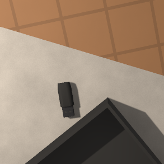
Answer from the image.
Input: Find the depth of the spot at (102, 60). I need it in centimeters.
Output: 25.7
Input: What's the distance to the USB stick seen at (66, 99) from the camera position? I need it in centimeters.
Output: 25.4
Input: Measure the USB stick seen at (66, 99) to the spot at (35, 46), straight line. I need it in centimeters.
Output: 6.7
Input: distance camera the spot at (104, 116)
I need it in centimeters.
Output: 25.8
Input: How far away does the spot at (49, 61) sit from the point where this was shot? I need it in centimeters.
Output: 26.3
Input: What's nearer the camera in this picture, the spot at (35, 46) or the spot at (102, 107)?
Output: spot at (102, 107)
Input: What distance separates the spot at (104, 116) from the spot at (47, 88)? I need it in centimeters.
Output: 7.2
